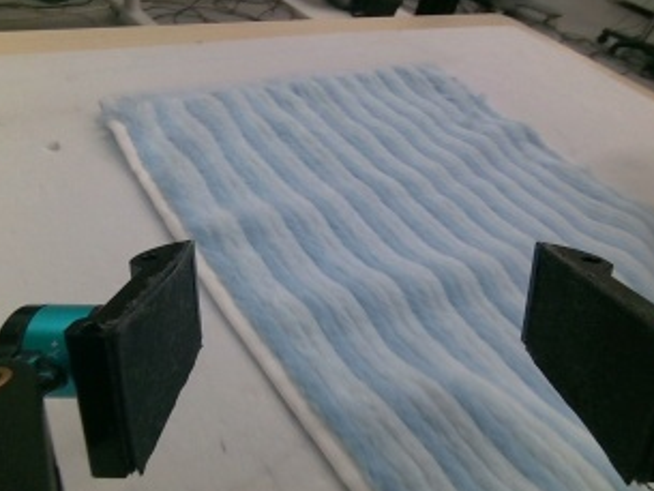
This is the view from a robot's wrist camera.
How far into the scene is the towel seen at (367, 217), counting from the camera (cm)?

22.6

Of the point at (249, 451) and the point at (161, 361), is the latter farther from the camera?

No.

Please identify which of the point at (106, 230) and the point at (106, 408) is nearest the camera.

point at (106, 408)

